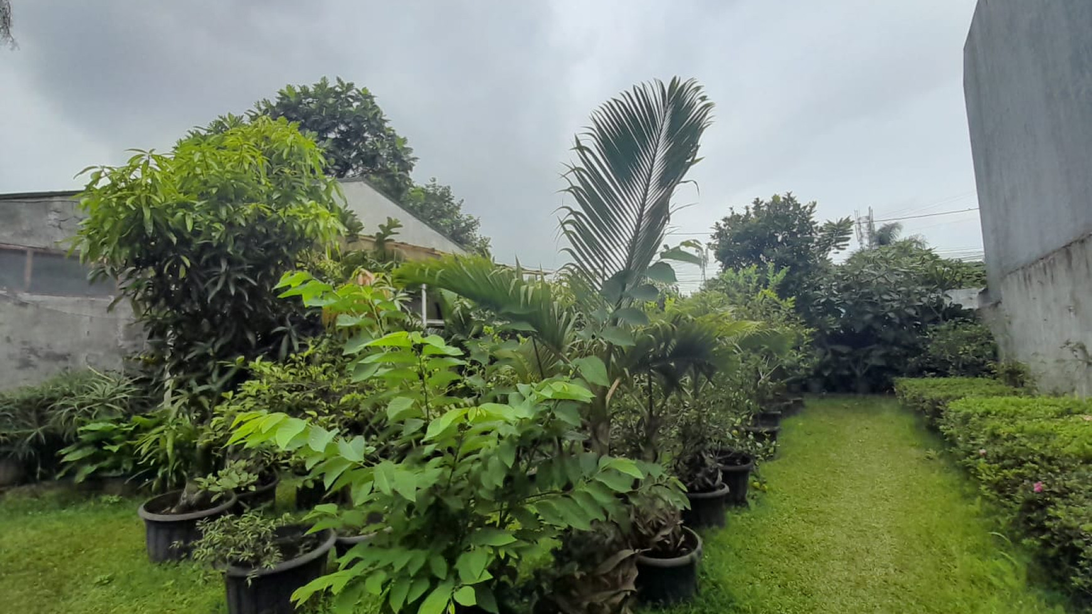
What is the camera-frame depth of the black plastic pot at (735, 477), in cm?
341.6
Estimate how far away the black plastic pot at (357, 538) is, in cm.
248.8
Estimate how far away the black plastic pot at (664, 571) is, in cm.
219.1
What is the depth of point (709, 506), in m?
2.988
